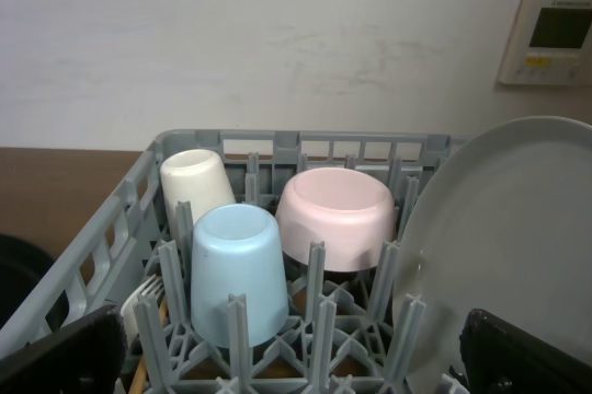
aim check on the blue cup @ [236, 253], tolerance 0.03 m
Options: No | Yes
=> No
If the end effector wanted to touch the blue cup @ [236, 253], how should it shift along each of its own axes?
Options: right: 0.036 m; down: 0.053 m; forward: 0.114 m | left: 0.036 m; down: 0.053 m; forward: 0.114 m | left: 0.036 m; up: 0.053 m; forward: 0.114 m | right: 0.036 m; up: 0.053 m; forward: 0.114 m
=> left: 0.036 m; down: 0.053 m; forward: 0.114 m
